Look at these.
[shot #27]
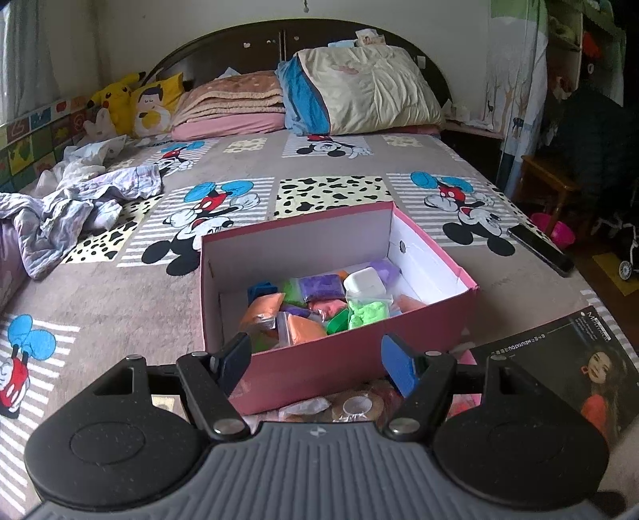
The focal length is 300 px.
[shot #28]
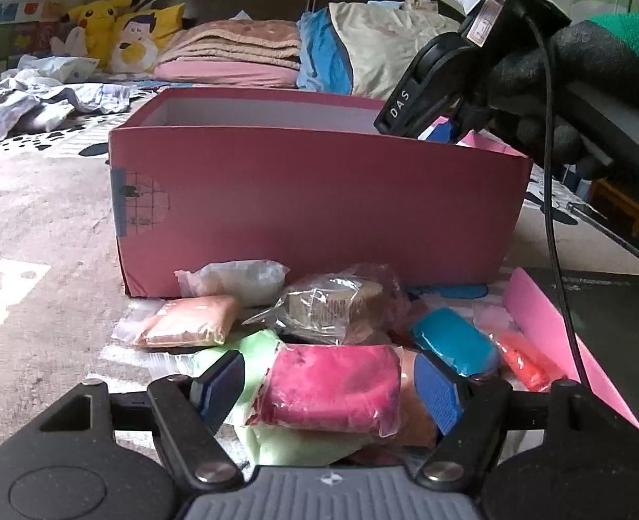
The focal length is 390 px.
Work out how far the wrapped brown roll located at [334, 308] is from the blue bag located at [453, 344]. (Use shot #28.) Just about 2.7 inches.
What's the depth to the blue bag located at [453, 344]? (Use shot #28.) Somewhere near 7.7 inches.
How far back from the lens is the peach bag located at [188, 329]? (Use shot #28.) That's 7.2 inches.
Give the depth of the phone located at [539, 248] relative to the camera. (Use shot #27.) I'd estimate 19.0 inches.
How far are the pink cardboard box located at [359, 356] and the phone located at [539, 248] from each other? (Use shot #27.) Estimated: 19.0 inches.
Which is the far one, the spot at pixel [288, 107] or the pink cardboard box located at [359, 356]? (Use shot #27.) It would be the spot at pixel [288, 107].
